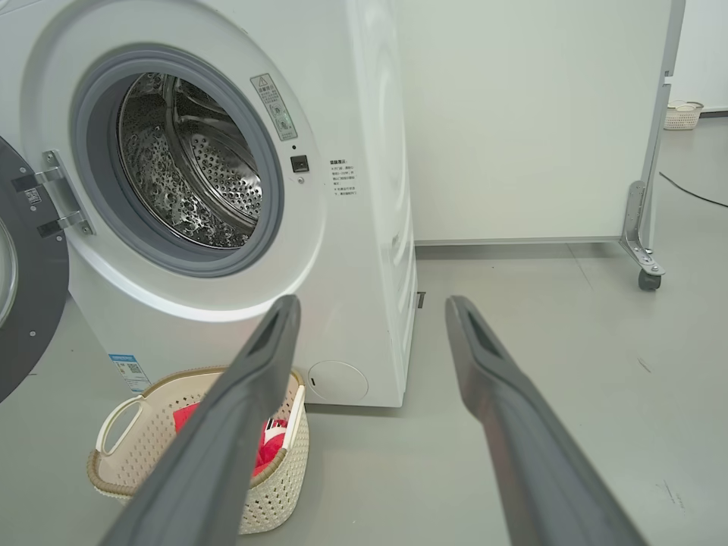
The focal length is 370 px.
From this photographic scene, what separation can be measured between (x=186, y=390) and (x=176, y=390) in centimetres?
1.6

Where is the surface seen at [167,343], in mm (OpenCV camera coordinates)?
(-344, 121, 627)

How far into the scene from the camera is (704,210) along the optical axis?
1217 mm

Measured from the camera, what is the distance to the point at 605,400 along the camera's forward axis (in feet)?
2.008

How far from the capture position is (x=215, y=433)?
0.209 feet

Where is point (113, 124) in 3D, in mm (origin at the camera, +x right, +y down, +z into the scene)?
(-360, -212, 531)

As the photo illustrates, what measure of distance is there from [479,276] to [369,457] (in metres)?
0.617

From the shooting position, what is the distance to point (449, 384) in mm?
689

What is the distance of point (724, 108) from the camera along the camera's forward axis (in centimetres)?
242.3

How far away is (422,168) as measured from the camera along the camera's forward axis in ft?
3.233

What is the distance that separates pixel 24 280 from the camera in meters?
0.474

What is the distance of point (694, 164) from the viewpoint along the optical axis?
165.0cm

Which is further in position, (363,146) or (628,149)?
(628,149)

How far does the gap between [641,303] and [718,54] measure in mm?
2591

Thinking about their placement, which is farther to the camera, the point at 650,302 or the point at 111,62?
the point at 650,302

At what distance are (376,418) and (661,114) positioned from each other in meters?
0.890

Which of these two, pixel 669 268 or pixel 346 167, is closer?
pixel 346 167

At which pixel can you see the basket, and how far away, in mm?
(123, 462), 487 mm
